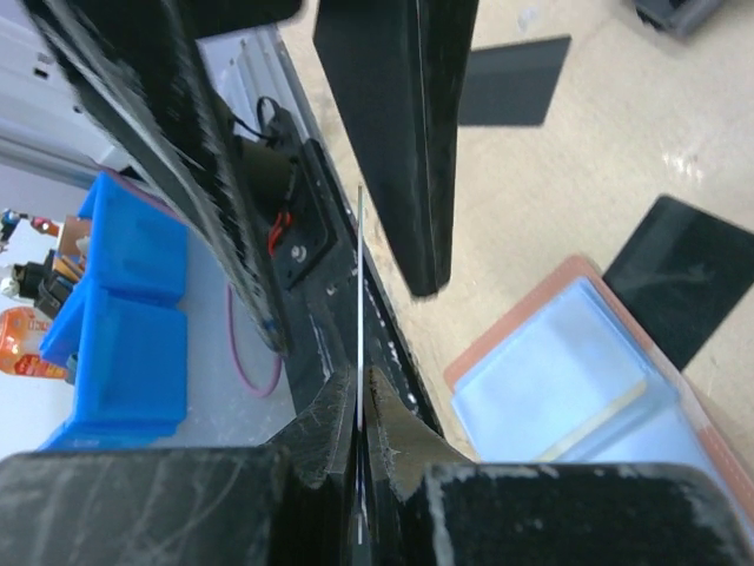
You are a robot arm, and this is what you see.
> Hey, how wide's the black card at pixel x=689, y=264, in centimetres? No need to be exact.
about 5 cm
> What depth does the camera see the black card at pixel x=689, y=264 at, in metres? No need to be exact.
about 0.22 m
